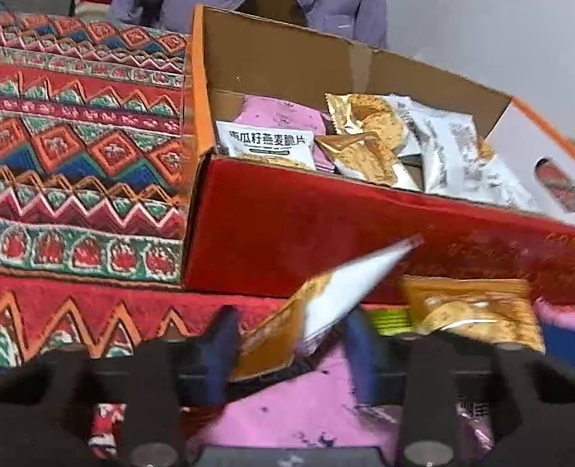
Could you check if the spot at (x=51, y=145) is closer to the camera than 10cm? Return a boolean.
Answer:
False
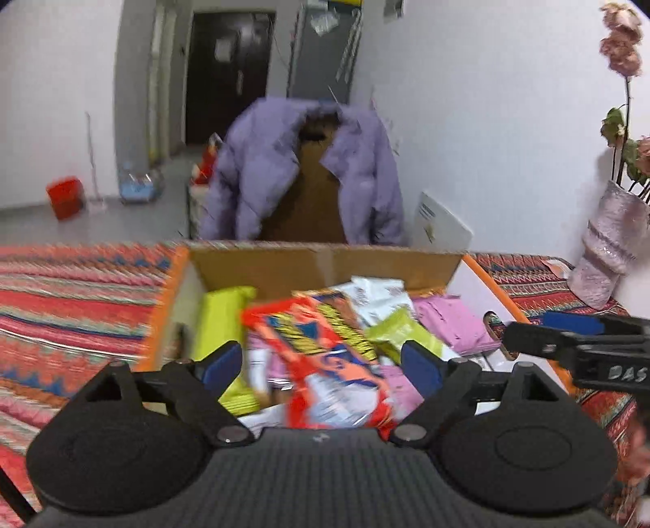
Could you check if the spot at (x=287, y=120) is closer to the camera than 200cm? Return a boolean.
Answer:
True
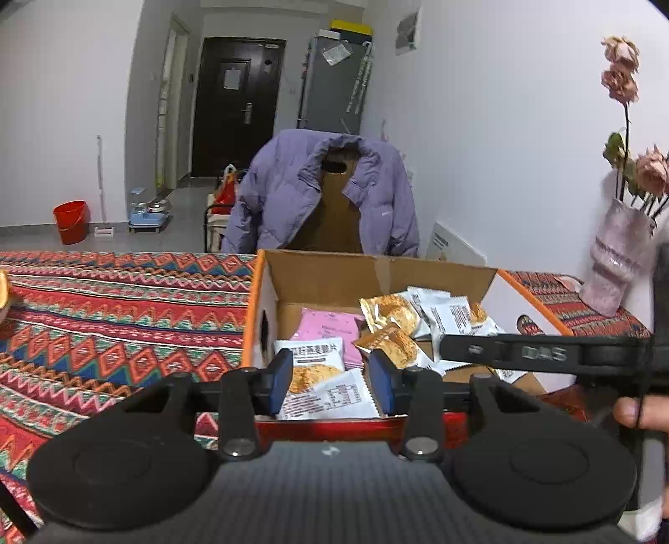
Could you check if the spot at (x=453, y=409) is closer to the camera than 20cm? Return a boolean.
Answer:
True
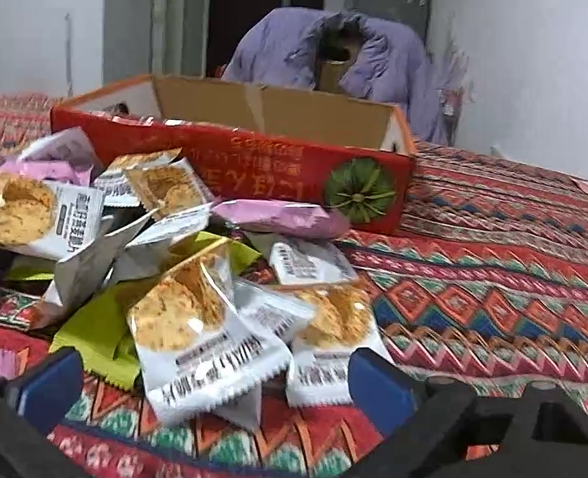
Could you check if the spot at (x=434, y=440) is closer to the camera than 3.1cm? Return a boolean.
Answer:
False
